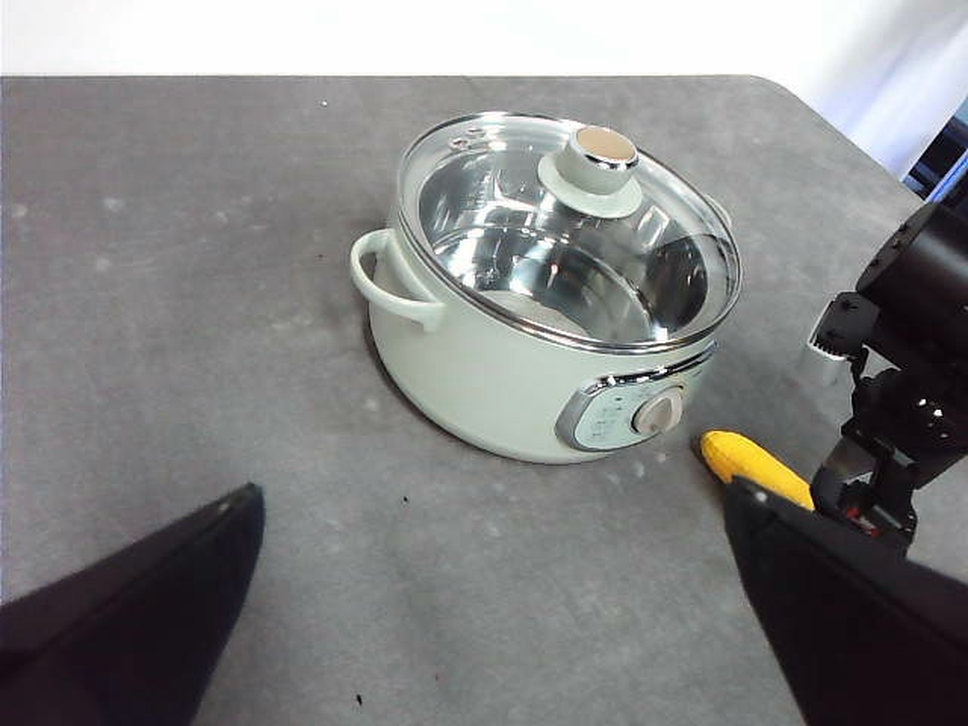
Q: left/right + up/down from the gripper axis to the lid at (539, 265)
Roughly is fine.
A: 4 cm to the right, 5 cm down
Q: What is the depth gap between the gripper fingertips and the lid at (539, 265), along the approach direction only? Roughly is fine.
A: Roughly 44 cm
